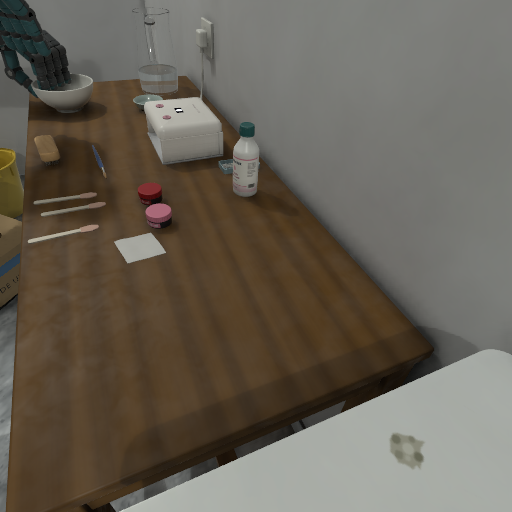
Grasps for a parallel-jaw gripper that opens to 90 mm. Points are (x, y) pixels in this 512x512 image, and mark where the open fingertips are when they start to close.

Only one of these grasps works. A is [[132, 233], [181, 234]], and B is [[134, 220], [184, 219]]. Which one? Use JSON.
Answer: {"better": "B", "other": "misses"}

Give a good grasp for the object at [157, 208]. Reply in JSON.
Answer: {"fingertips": [[140, 222], [178, 217]]}

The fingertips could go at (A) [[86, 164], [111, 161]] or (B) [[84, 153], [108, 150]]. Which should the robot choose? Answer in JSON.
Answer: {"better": "A", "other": "slips"}

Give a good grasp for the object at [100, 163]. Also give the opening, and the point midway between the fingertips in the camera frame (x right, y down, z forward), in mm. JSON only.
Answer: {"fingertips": [[91, 163], [107, 161]], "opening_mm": 33, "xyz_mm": [-336, -201, 784]}

